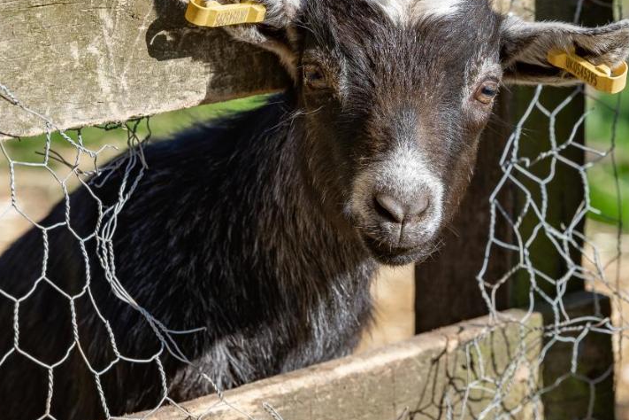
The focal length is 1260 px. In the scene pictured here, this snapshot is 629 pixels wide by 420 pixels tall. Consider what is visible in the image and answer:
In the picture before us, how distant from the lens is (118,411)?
128 inches

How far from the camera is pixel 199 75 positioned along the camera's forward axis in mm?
2622

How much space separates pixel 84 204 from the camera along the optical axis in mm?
3576

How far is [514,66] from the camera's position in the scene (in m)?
3.15

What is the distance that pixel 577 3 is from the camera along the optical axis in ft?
10.8

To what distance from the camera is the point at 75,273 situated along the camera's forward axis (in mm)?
3401

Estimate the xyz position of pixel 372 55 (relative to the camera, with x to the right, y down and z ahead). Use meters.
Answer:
(0.14, -0.36, 2.93)

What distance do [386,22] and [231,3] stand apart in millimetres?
506

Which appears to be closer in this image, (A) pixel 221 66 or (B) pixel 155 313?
(A) pixel 221 66

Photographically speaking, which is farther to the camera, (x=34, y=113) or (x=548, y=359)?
(x=548, y=359)

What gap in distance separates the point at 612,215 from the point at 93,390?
4748 mm

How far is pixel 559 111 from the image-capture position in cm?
335

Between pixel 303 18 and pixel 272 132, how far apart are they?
495mm

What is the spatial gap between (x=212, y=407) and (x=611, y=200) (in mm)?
5281

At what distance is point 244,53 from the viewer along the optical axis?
2792 mm

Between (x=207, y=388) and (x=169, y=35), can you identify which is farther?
(x=207, y=388)

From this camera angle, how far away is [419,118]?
2.87 m

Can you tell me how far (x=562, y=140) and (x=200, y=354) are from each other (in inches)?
43.6

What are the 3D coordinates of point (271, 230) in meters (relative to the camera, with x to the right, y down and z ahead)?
(-0.11, 0.05, 3.30)

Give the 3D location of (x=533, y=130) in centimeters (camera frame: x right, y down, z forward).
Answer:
(58, -21, 333)

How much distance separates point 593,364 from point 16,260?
5.75 feet
